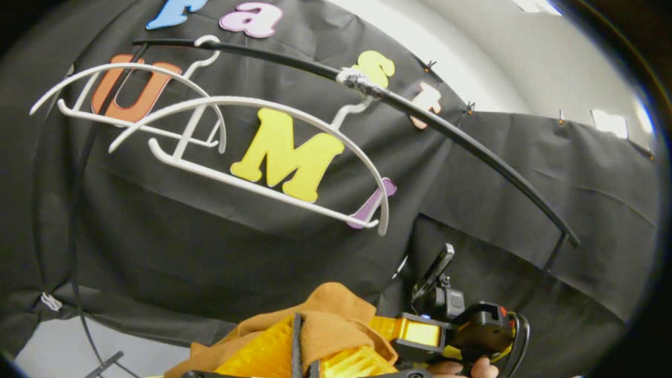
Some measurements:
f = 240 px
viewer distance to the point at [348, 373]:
7 cm
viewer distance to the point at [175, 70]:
55 cm
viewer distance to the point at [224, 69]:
62 cm
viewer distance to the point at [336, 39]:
76 cm
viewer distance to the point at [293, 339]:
9 cm
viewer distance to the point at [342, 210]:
91 cm
